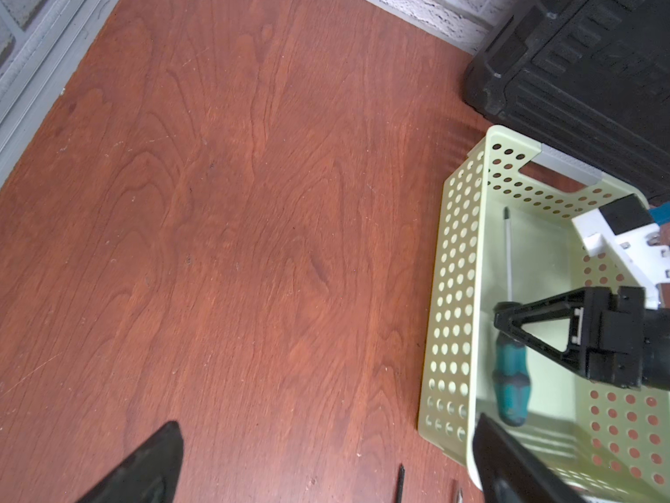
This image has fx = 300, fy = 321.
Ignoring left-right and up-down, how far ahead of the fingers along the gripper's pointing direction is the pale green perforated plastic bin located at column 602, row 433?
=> 12.7 centimetres.
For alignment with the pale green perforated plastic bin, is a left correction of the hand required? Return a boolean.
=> False
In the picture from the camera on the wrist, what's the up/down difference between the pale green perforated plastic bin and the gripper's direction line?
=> Down 19.4 centimetres.
